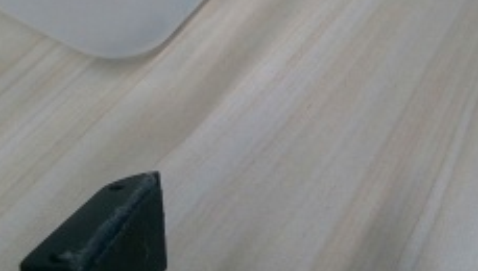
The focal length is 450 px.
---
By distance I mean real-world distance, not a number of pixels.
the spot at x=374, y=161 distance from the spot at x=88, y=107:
0.097 metres.
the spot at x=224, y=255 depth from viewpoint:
0.132 metres.
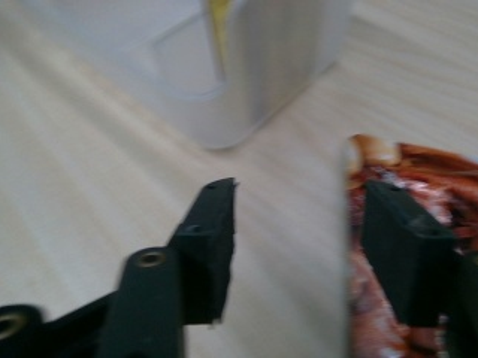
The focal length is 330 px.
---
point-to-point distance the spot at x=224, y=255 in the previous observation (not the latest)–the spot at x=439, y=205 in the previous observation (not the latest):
0.072 metres.
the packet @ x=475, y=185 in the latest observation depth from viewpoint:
0.148 metres.
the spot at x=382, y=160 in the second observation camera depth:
0.168 metres.
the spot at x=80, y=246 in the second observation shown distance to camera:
0.168 metres.
